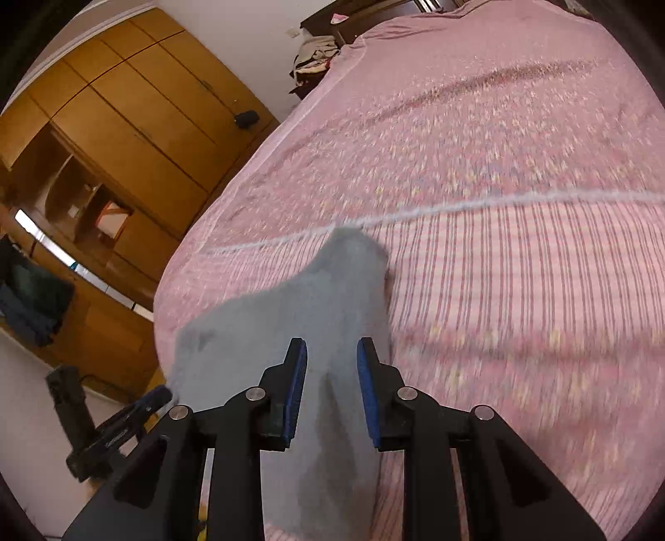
closest to lens, the point at 486,337 or the point at 537,368: The point at 537,368
closest to lens, the point at 332,299 or the point at 472,76: The point at 332,299
closest to lens, the point at 157,313 or the point at 265,110: The point at 157,313
the point at 141,368 range from camera: 161 cm
Distance (the point at 332,299, the point at 486,337): 10 cm
